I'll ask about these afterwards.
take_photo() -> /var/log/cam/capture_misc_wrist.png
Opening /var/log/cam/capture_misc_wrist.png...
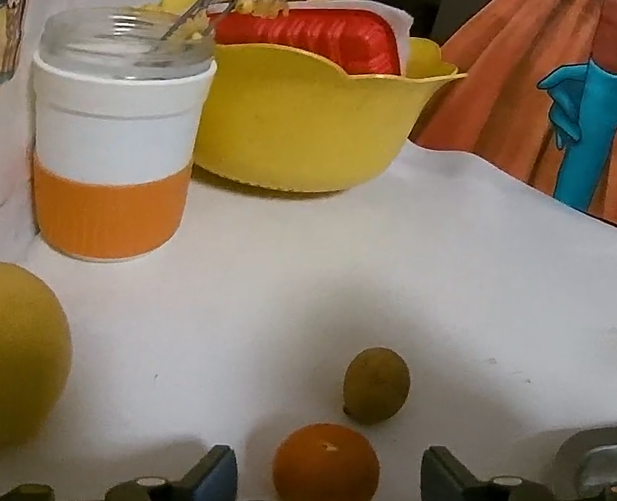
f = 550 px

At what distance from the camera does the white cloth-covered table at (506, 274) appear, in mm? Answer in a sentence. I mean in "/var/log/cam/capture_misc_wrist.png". The white cloth-covered table at (506, 274) lies at roughly 334 millimeters from the camera.
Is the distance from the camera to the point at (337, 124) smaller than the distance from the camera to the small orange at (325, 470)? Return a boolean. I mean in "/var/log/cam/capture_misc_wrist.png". false
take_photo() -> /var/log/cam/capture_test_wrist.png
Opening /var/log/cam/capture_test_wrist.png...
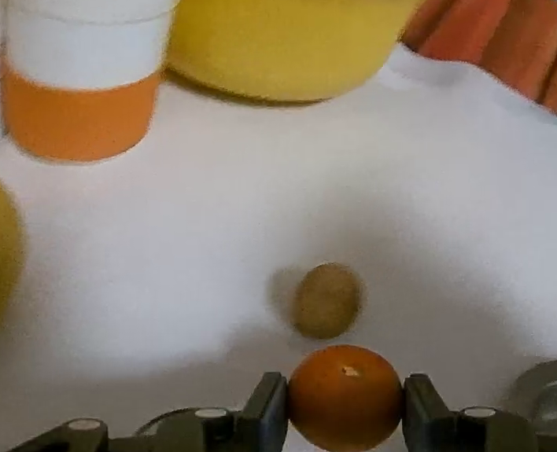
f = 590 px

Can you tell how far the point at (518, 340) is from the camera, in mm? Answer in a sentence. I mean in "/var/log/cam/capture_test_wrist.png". The point at (518, 340) sits 247 millimeters from the camera.
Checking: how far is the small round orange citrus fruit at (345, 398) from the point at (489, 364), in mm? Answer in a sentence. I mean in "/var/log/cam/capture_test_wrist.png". From the small round orange citrus fruit at (345, 398) to the point at (489, 364) it is 112 millimeters.
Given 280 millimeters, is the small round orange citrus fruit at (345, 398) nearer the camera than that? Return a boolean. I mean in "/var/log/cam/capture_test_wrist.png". true
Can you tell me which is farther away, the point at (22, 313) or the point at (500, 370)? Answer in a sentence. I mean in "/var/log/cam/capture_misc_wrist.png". Between the point at (22, 313) and the point at (500, 370), the one lying at greater depth is the point at (500, 370).
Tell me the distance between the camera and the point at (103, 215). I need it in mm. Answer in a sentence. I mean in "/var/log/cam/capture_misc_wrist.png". The distance from the camera to the point at (103, 215) is 234 millimeters.
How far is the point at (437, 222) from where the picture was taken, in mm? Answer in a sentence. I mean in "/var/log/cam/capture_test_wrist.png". Along the camera's viewing axis, the point at (437, 222) is 304 millimeters out.
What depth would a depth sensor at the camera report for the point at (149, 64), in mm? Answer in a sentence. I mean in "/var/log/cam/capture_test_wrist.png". Measured from the camera, the point at (149, 64) is 258 millimeters away.
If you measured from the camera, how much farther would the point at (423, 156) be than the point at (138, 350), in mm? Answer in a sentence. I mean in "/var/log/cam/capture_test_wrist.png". The offset in depth of the point at (423, 156) relative to the point at (138, 350) is 155 millimeters.
